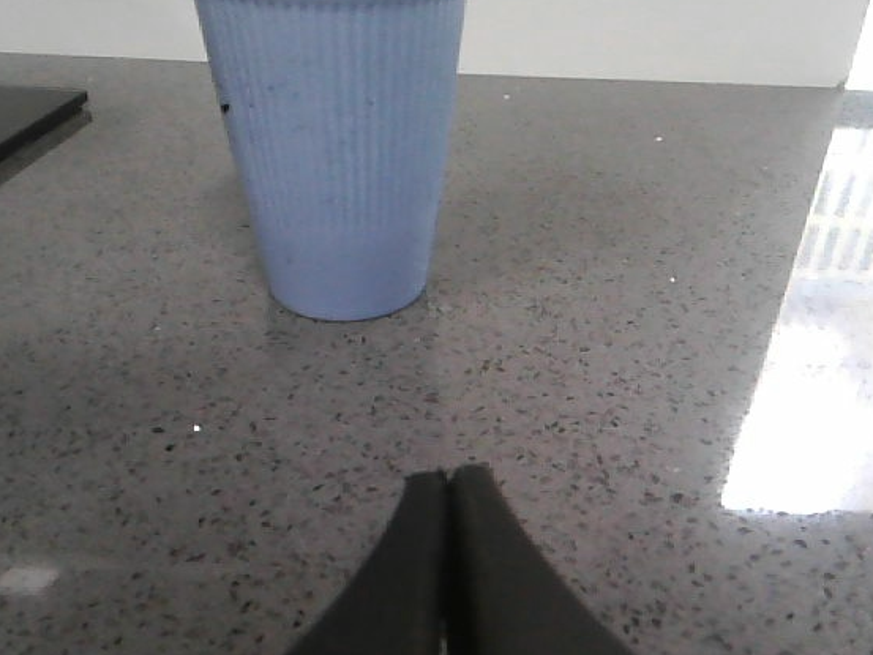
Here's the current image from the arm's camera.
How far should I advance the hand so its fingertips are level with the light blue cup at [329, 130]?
11.7 cm
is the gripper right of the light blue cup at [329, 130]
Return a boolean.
True
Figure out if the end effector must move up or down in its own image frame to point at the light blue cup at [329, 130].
Up
